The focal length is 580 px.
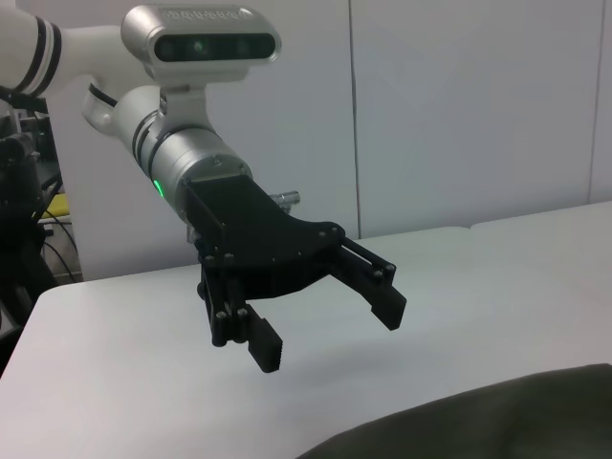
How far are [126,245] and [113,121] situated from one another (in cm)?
39.9

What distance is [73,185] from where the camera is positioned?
78.2 centimetres

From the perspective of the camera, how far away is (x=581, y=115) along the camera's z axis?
911mm

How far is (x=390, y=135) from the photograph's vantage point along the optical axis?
0.852 m

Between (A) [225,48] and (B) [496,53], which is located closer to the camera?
(A) [225,48]

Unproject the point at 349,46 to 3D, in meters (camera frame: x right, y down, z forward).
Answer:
(0.051, -0.253, 0.797)

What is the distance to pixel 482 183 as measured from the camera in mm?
910

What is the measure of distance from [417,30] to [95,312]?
562mm

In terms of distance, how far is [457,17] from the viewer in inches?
32.19

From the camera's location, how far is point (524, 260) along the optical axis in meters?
0.738

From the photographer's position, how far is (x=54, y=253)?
1.825 m

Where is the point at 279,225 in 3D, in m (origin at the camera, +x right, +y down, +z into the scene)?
(-0.019, -0.003, 0.341)

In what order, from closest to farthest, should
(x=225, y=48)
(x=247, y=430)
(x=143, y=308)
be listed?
1. (x=225, y=48)
2. (x=247, y=430)
3. (x=143, y=308)

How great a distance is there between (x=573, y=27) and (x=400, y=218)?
0.376m

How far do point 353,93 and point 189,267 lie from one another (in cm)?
33.6

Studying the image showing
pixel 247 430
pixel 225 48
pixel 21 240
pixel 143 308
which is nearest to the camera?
pixel 225 48

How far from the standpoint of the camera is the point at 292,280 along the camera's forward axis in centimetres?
32.6

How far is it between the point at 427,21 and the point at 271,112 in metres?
0.251

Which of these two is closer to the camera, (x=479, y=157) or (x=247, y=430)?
(x=247, y=430)

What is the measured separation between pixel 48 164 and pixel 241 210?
4.815ft

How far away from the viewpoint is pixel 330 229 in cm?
34.4

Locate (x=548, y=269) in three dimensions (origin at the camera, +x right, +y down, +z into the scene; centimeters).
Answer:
(28.5, 4.6, 70.4)

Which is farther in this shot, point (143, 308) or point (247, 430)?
point (143, 308)
